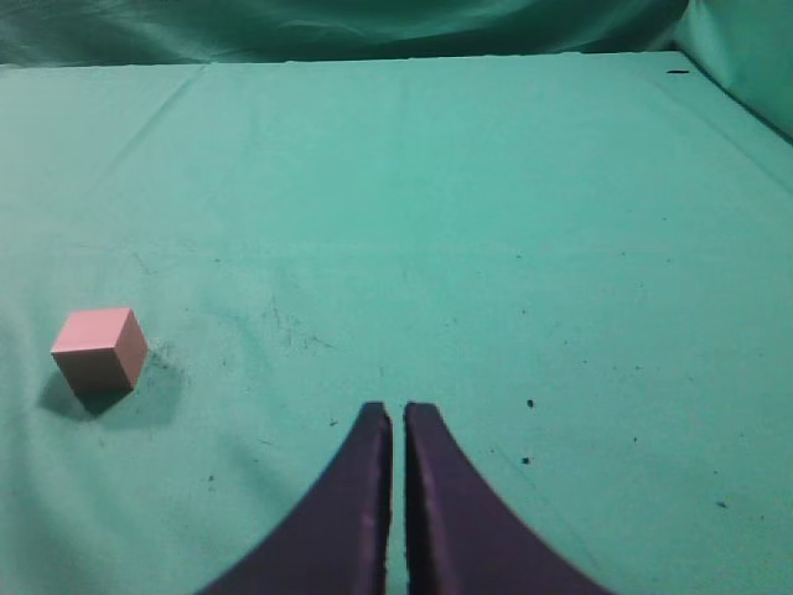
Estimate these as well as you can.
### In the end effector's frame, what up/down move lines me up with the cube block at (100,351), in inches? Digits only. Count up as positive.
-3.2

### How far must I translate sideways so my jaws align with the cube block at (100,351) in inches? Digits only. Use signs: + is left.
5.4

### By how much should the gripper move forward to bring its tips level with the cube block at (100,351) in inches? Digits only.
6.2

